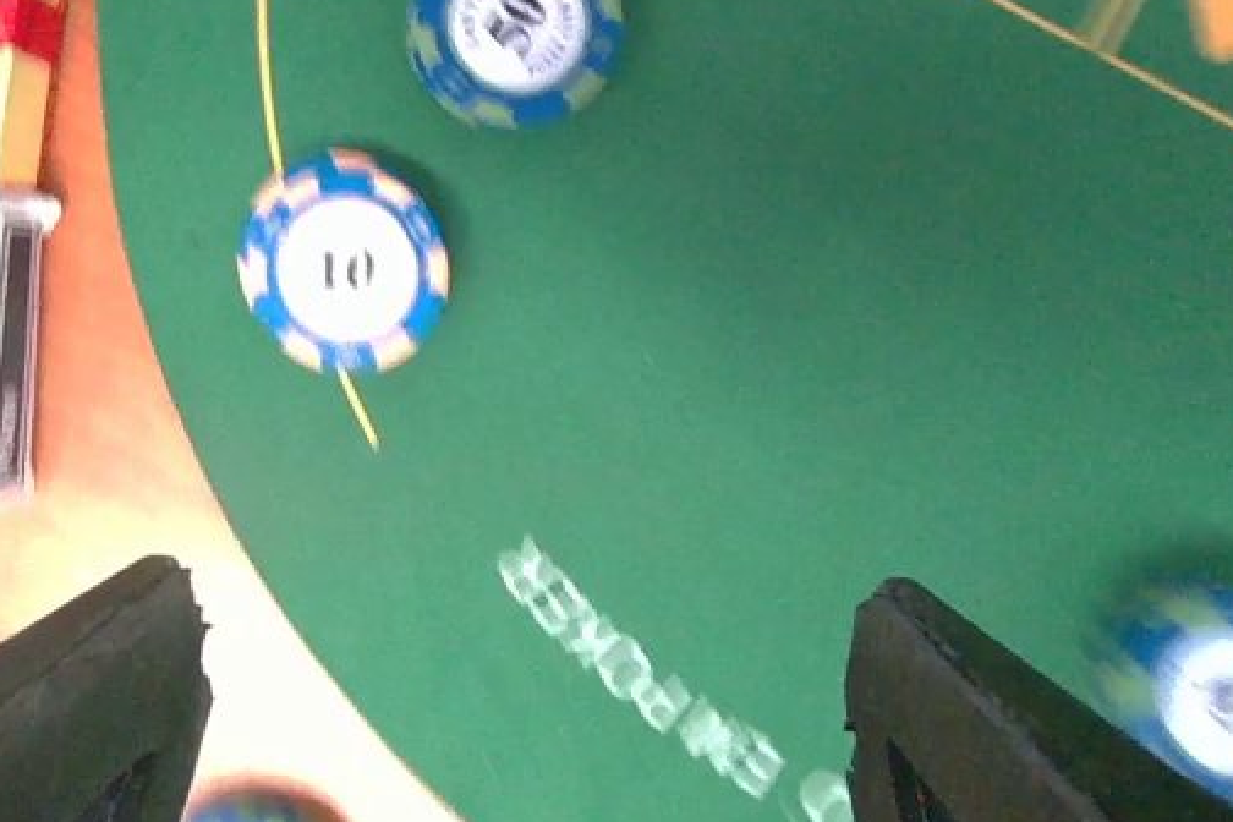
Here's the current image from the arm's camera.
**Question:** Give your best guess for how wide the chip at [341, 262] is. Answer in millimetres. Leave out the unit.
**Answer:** 45

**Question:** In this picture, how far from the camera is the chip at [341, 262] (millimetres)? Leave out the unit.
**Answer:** 191

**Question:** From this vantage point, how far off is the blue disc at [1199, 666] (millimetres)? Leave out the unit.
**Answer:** 183

